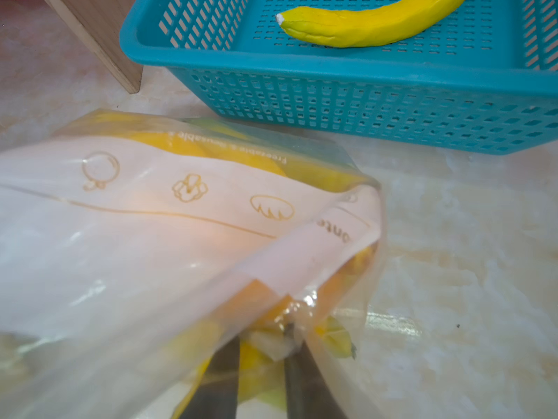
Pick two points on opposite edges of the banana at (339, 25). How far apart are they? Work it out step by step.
Actual size ≈ 16.1 cm
Opposite edges: (283, 29), (441, 19)
Apparent size = √((441 - 283)² + (29 - 19)²) = 158 px
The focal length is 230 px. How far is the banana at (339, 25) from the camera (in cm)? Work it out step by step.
Distance = focal length · actual size / apparent size = 230 · 16.1 / 158 = 23.4 cm
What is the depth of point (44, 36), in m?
0.39
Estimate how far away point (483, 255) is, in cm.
18.1
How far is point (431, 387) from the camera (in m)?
0.16
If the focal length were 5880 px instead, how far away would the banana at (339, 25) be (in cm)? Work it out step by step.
Distance = focal length · actual size / apparent size = 5880 · 16.1 / 158 = 599.2 cm
